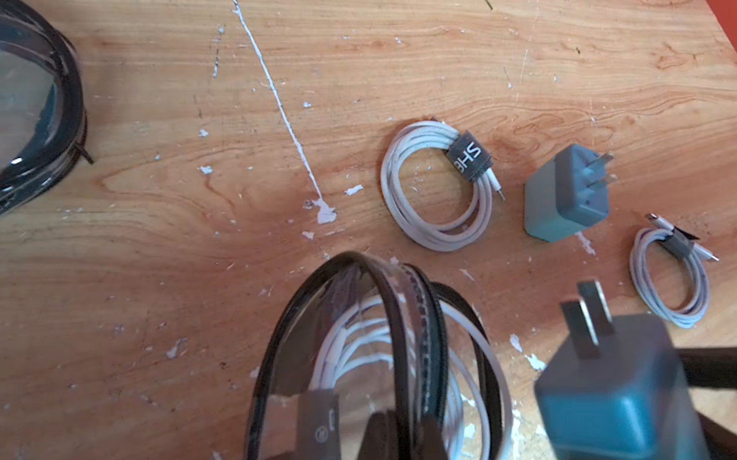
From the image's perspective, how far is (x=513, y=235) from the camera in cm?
23.6

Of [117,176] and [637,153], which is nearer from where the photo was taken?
[117,176]

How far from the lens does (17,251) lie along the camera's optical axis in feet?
0.540

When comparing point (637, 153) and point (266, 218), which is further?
point (637, 153)

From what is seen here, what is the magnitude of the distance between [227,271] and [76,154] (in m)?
0.074

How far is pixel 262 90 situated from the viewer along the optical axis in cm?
21.7

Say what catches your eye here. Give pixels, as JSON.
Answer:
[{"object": "pouch", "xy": [309, 359]}]

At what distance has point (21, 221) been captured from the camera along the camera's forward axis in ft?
0.551

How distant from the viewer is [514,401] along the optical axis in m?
0.202

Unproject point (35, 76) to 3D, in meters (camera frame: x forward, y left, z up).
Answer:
(0.186, 0.141, 0.063)

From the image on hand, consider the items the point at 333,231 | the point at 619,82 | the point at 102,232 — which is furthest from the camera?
the point at 619,82

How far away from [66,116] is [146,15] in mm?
81

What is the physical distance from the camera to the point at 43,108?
0.166 m

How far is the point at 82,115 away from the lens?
0.523ft

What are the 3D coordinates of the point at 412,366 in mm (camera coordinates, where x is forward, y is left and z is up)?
(88, -10, -28)

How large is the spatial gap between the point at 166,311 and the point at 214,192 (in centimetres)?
5.2

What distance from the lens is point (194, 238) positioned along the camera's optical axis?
0.183 meters
